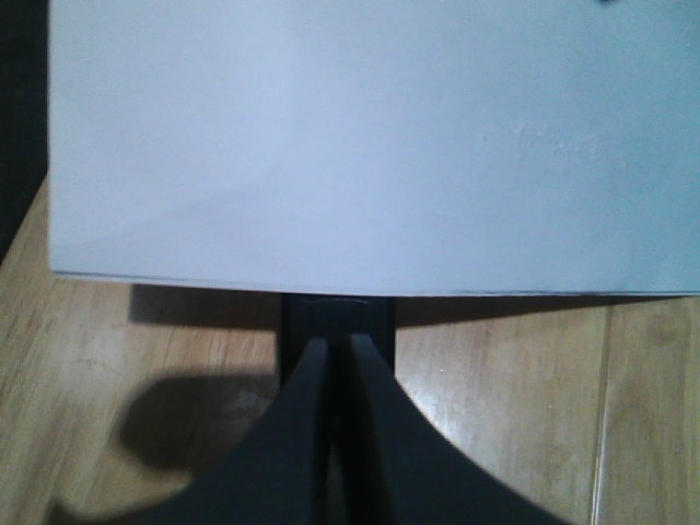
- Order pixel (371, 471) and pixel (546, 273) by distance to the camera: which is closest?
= pixel (371, 471)
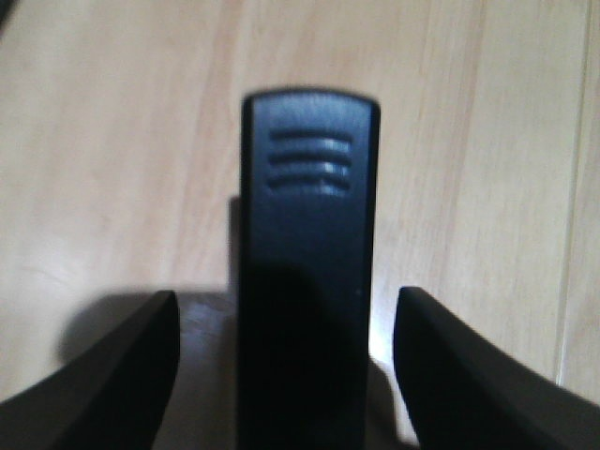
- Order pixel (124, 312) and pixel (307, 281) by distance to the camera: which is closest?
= pixel (307, 281)
